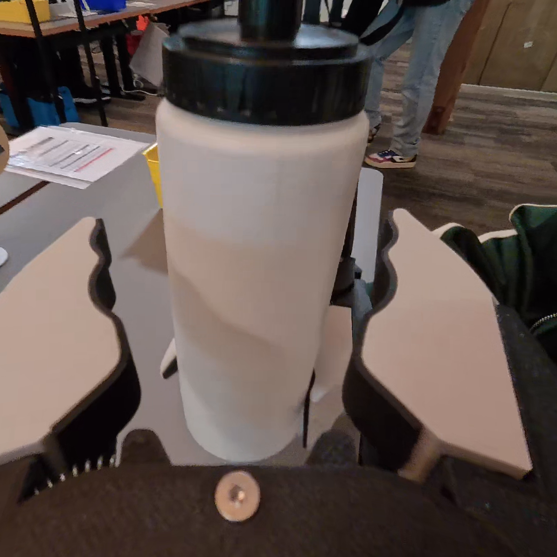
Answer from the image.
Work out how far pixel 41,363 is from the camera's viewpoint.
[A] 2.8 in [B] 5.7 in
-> [A]
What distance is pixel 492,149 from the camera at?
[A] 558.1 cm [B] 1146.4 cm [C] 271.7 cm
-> [C]
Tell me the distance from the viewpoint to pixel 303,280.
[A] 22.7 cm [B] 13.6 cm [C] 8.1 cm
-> [B]
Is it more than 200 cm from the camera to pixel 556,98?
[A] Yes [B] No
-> [A]
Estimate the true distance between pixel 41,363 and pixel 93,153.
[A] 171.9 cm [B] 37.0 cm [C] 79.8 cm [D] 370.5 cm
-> [C]
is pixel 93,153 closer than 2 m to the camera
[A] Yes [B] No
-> [A]
